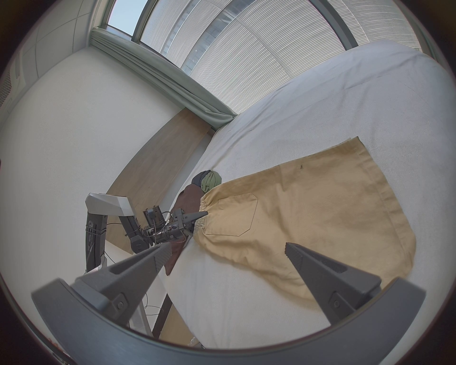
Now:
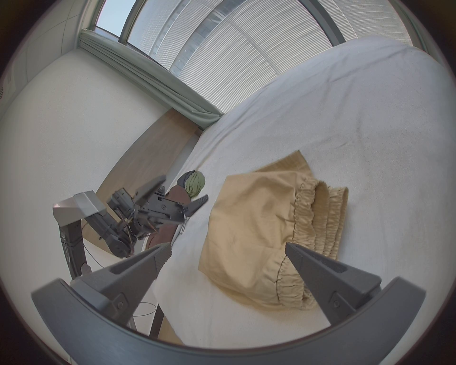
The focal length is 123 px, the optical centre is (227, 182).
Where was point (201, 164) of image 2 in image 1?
[216, 164]
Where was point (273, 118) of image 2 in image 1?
[290, 122]
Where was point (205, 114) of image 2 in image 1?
[218, 115]
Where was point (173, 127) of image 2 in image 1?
[186, 126]
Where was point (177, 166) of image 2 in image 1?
[190, 165]
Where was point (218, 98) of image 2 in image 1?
[231, 99]
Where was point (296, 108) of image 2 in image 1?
[313, 114]
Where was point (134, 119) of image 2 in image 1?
[148, 117]
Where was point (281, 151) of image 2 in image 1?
[300, 155]
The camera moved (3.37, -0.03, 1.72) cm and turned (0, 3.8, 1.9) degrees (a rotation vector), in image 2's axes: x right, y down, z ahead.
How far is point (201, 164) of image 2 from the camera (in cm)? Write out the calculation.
In image 1: (216, 164)
Lens distortion: small
Without the rotation = (216, 164) rotated by (0, -3.8, -1.9) degrees = (207, 164)
Disparity in x = 207 - 201 = 6 px, too small to triangulate
Depth: about 68.0 cm
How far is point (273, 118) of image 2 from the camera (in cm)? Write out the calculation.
In image 1: (290, 122)
Lens distortion: too large to triangulate
Depth: about 39.2 cm
